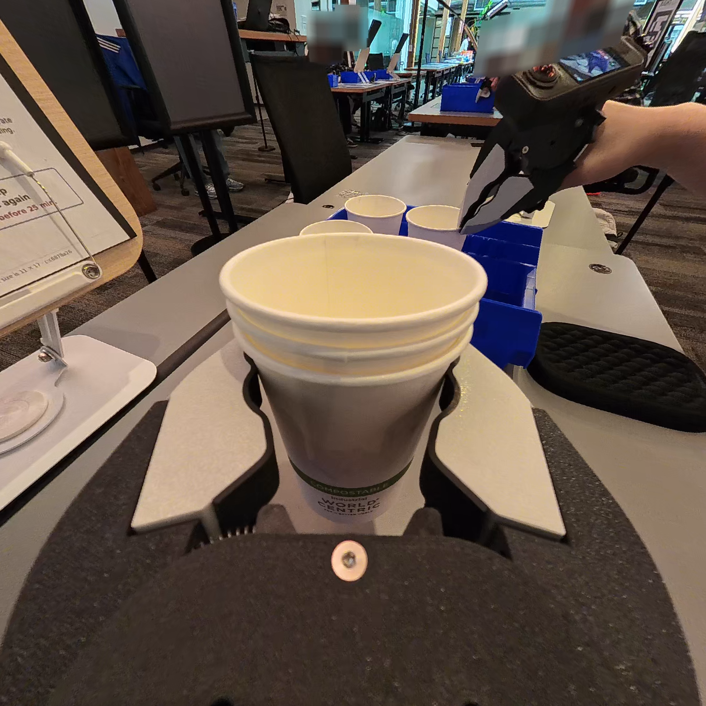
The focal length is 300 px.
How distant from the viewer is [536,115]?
8.37 inches

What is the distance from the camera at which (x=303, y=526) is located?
0.770 ft

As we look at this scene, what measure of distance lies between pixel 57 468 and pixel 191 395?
0.973 feet

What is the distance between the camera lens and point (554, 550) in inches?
2.17

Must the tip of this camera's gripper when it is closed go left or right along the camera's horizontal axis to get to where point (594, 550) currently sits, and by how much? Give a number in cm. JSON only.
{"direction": "right", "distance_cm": 4.6}

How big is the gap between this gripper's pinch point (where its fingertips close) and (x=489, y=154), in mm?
304

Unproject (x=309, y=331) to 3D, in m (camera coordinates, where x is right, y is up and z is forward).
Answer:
(-0.011, 0.005, 0.074)

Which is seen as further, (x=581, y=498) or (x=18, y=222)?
(x=18, y=222)

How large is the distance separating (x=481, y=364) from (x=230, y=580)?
0.094 meters

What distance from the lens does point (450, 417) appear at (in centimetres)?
8.4

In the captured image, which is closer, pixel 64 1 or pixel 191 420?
pixel 191 420

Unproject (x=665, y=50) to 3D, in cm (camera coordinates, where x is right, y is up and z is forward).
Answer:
(311.4, 301.5, 295.6)

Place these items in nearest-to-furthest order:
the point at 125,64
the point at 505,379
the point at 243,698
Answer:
the point at 243,698
the point at 505,379
the point at 125,64

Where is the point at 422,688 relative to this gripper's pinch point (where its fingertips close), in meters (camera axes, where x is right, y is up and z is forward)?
(0.010, -0.050, -0.107)

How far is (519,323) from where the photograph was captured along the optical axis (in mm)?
287

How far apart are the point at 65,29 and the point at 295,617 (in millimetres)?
1111

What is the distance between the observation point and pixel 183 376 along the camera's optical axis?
343 millimetres

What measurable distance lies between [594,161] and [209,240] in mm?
2151

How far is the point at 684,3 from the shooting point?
341.3cm

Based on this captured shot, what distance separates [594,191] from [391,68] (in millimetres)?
4338

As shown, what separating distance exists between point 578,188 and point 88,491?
52.51 inches

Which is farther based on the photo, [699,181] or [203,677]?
[699,181]

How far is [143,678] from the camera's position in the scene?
0.038 metres

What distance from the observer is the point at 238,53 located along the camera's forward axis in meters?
0.690

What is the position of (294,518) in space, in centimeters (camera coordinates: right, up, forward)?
(-4.7, -13.3, 23.9)

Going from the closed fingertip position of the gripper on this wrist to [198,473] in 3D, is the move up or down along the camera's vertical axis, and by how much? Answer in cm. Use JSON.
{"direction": "down", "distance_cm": 3.5}

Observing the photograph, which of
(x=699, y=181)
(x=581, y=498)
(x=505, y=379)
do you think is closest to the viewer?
(x=581, y=498)
